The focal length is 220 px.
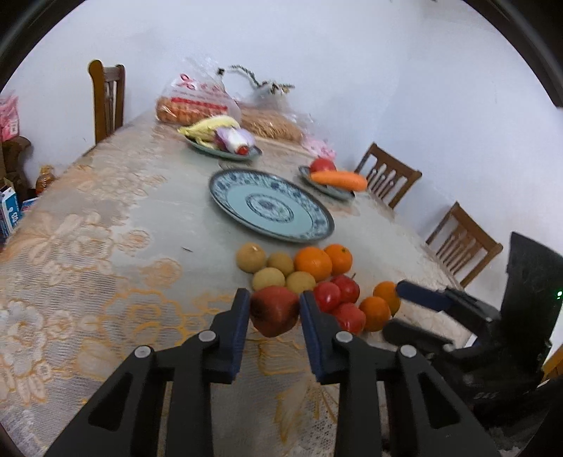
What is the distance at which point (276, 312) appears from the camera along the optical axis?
4.55 inches

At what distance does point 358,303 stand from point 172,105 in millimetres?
639

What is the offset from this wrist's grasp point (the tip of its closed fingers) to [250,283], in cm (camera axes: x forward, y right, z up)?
(4.9, -1.8, -0.2)

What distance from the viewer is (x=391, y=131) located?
1.316 m

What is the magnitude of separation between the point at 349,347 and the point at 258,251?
12.0cm

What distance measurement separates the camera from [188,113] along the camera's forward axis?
493mm

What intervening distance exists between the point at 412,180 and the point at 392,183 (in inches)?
5.43

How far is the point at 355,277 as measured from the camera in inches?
9.57

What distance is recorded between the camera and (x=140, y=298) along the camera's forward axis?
126 mm

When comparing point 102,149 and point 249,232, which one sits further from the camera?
point 102,149

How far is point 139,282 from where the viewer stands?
13.6cm

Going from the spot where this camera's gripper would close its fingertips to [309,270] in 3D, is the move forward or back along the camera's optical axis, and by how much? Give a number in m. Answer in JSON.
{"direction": "forward", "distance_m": 0.055}

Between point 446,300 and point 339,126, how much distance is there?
1.525 metres

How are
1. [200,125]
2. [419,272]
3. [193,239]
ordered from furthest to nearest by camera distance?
[200,125], [419,272], [193,239]

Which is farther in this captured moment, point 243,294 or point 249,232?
point 249,232

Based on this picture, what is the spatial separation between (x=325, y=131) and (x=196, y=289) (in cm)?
150.3

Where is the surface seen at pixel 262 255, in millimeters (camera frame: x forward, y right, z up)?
(181, -8, -12)

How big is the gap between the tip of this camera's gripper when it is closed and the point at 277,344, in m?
0.041

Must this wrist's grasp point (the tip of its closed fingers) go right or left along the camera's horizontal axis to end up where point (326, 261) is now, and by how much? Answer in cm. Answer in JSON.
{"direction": "right", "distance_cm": 5.0}

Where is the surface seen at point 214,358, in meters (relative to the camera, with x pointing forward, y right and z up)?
(0.070, -0.022, -0.044)

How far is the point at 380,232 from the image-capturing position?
0.404m

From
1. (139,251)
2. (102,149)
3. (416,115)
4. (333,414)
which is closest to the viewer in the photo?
(333,414)

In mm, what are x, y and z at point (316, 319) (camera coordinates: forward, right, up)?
(93, 20, -36)

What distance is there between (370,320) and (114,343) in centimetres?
19.5

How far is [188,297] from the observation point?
145mm

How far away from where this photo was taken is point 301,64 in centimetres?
97.8

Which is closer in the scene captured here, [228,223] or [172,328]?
[172,328]
